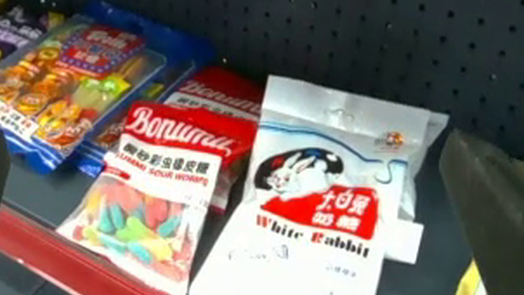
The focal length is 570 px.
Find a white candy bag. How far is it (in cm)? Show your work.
Position in the image: (290, 271)
Opposite edges: (246, 184), (398, 234)
Apparent size = sqrt((398 - 246)^2 + (234 - 184)^2) = 160 px
Real size ≈ 12.4 cm
Depth = focal length * real size / apparent size = 570 * 12.4 / 160 = 44.2 cm
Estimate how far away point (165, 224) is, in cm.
47.4
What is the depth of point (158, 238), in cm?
47.0
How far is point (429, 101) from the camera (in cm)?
55.6
